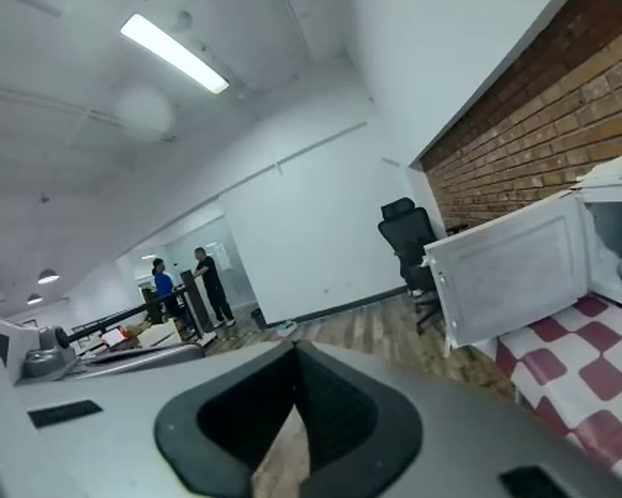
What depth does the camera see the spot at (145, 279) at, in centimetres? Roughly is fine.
380 cm.
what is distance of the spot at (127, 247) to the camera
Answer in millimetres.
It's roughly 3605 mm from the lens.
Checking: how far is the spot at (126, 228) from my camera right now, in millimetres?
Close to 3555 mm.
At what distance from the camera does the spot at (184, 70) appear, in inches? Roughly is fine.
Looks like 56 in.
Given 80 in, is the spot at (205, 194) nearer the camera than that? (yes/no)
No
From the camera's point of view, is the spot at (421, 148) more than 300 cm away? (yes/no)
No
